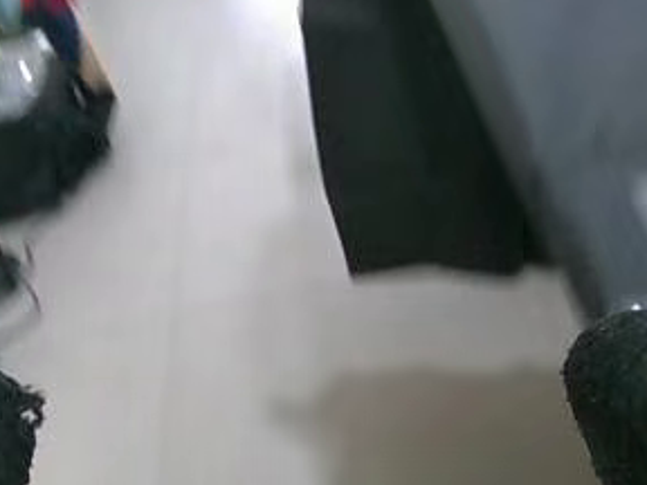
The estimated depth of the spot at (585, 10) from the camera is 35 centimeters.
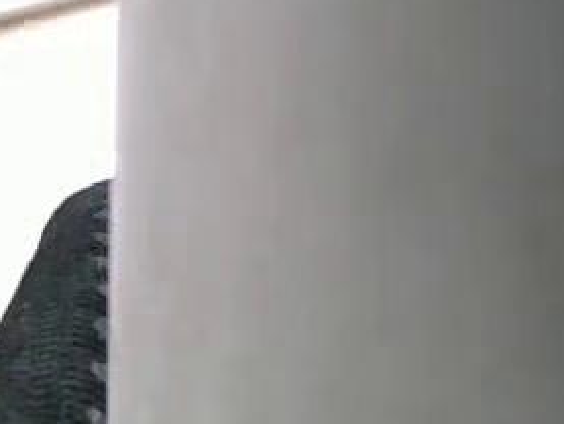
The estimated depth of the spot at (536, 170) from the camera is 8 centimeters.
